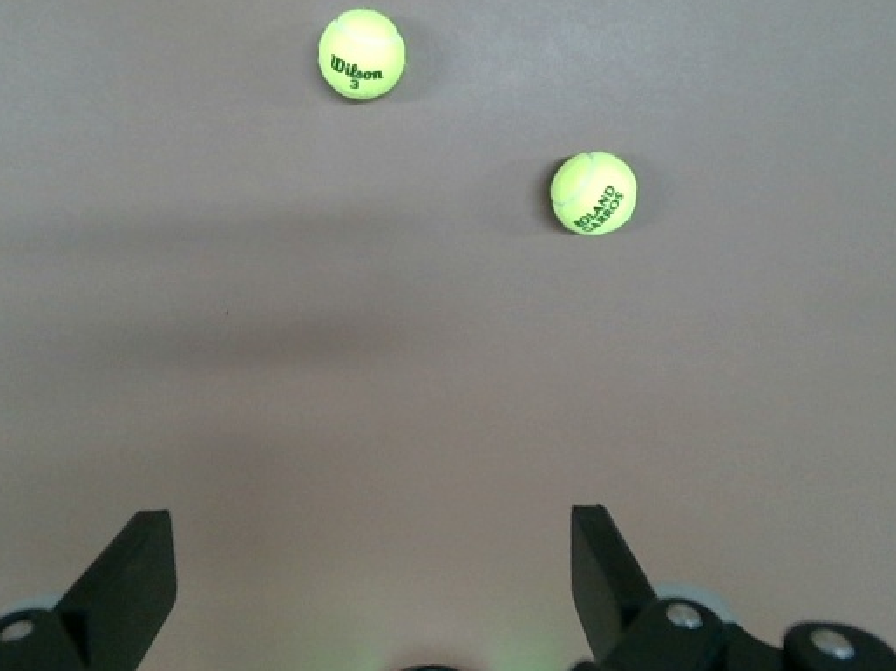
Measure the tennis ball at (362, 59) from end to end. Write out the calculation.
Real size ≈ 6.7 cm
Edge pixels: (362, 9), (362, 100)
Size in pixels = 100 - 9 = 91 px
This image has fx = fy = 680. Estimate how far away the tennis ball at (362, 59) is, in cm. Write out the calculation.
Distance = focal length · real size / size in pixels = 680 · 6.7 / 91 = 50.1 cm
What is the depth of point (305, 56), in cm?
56.4
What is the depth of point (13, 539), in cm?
67.3
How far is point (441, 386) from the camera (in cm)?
62.8
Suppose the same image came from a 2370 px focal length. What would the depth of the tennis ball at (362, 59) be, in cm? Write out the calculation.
Distance = focal length · real size / size in pixels = 2370 · 6.7 / 91 = 174.5 cm
